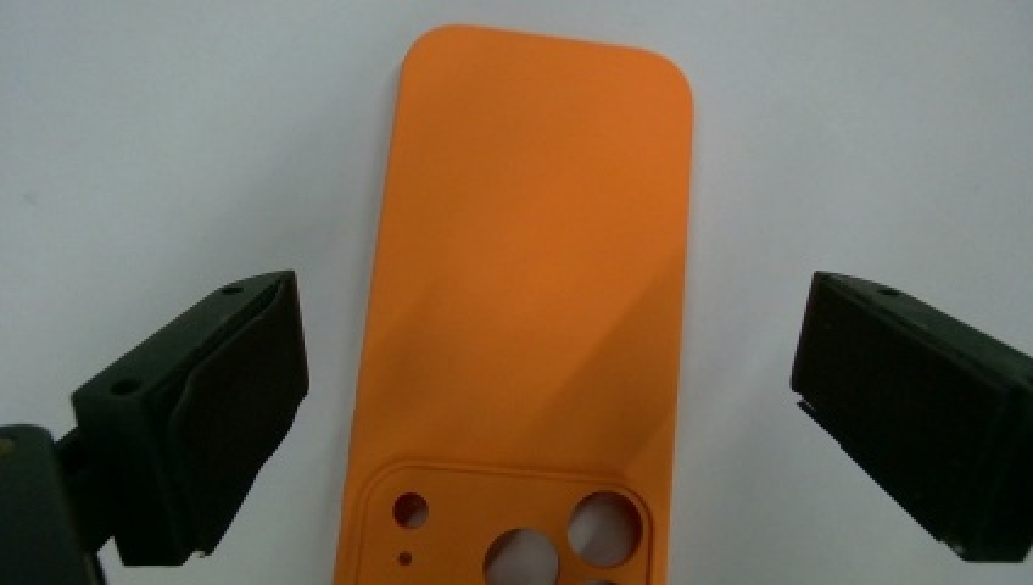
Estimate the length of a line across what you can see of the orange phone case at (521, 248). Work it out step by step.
Actual span: about 12.1 cm
Opposite edges: (503, 533), (536, 35)
Apparent span = sqrt((536 - 503)^2 + (533 - 35)^2) = 499 px
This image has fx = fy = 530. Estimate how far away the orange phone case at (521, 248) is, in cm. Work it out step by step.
Distance = focal length * actual span / apparent span = 530 * 12.1 / 499 = 12.9 cm
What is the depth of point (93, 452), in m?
0.057
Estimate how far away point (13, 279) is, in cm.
12.9
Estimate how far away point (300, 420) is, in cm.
13.1
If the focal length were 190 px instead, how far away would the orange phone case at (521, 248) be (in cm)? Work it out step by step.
Distance = focal length * actual span / apparent span = 190 * 12.1 / 499 = 4.6 cm
